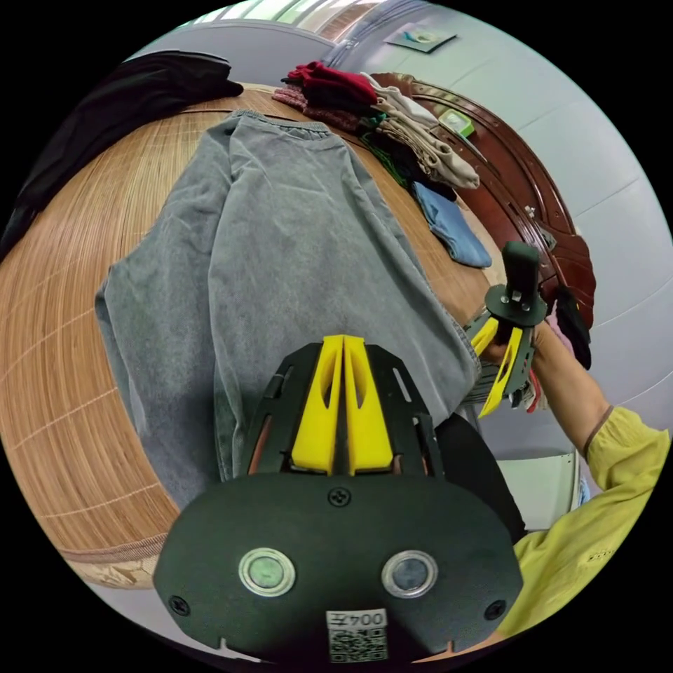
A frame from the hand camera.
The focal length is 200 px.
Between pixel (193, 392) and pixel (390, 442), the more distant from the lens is pixel (193, 392).
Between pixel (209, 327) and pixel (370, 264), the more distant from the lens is pixel (370, 264).
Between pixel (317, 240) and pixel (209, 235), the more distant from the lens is pixel (317, 240).
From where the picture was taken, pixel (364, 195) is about 10 inches away.
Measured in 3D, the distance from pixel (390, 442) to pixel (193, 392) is 4 inches.
